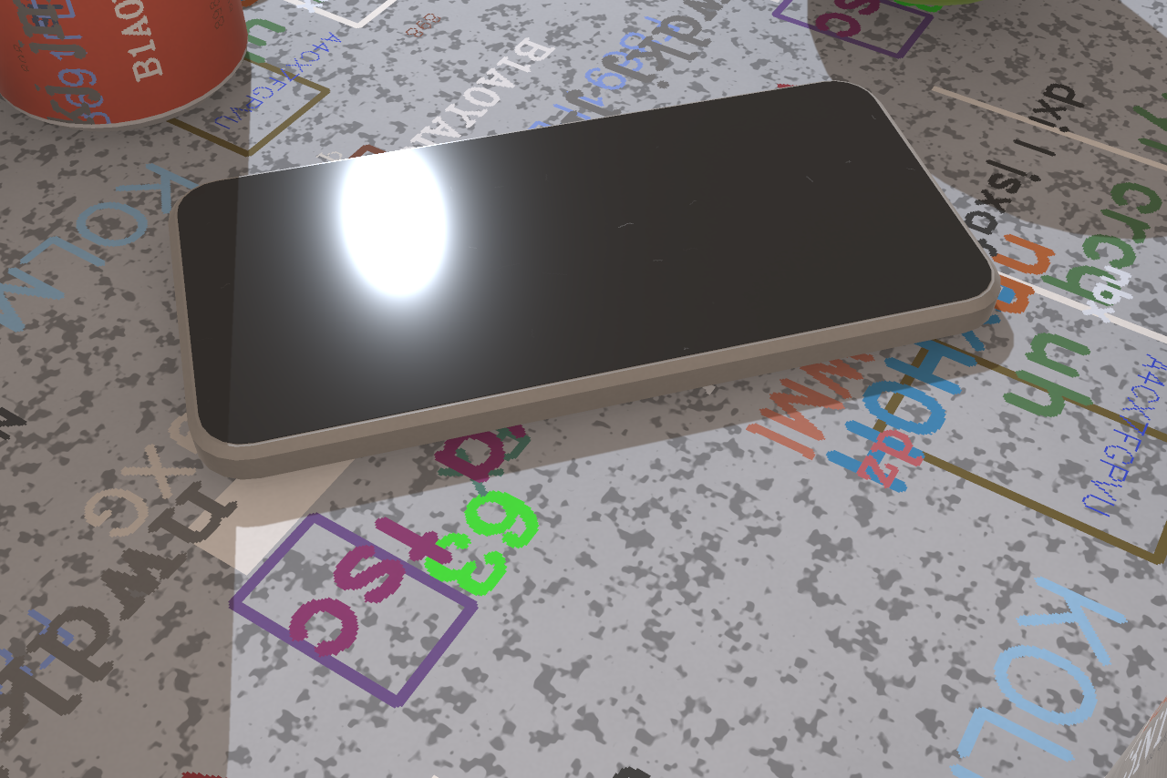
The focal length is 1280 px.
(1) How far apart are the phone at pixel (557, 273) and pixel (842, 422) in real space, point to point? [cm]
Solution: 5.5
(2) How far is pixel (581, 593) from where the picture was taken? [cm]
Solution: 19.1
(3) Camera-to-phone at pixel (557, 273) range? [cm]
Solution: 22.4
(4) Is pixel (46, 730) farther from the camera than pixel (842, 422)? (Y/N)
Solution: N.
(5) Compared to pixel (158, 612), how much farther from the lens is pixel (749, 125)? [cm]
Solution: 6.4
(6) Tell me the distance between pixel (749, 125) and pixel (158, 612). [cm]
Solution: 14.3
